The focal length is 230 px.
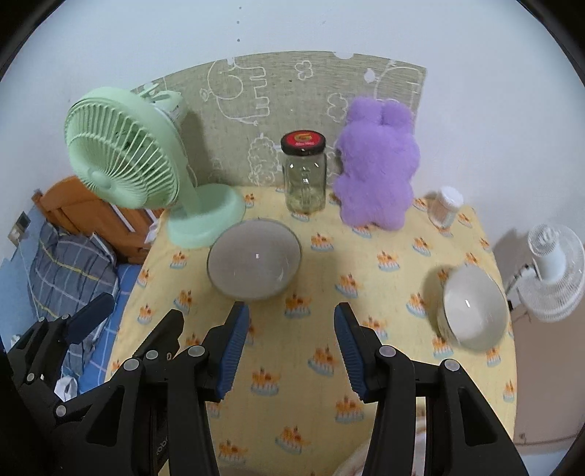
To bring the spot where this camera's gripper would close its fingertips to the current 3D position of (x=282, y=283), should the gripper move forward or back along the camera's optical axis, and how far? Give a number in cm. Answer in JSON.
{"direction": "forward", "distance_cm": 15.0}

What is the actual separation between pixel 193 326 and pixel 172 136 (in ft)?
0.868

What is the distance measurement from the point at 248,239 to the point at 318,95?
270 millimetres

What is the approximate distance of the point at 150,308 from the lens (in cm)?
32.8

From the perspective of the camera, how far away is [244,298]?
0.259 meters

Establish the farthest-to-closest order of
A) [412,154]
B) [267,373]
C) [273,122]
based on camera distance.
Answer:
[273,122]
[412,154]
[267,373]

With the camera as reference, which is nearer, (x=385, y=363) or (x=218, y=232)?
(x=385, y=363)

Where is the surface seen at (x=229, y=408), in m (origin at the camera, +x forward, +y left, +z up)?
(0.238, 0.081, -0.209)

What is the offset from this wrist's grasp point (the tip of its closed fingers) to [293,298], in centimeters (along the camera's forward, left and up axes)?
(20.0, -0.2, -3.3)

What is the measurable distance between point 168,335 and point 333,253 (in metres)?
0.296

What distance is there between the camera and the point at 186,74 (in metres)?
0.284

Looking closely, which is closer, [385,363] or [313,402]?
[385,363]

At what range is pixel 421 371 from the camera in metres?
0.064

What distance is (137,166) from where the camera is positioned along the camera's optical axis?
0.648ft

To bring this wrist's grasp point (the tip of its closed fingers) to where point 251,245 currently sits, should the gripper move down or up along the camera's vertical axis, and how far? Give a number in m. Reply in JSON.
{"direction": "up", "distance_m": 0.045}

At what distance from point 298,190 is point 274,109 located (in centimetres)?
15.9

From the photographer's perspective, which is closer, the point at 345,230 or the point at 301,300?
the point at 301,300

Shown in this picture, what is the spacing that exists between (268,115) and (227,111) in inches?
3.12

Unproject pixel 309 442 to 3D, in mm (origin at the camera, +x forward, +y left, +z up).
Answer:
(207, -24, -241)

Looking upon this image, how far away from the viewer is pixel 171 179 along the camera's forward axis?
0.804 ft

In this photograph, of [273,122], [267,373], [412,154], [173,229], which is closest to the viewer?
[267,373]

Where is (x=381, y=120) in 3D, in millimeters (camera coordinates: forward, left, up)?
(301, -148, 212)

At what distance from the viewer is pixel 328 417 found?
0.741 feet

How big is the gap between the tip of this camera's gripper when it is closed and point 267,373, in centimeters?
19.0

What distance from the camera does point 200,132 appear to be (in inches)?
15.35

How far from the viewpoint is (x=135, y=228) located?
649mm

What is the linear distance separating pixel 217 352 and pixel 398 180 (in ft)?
1.126
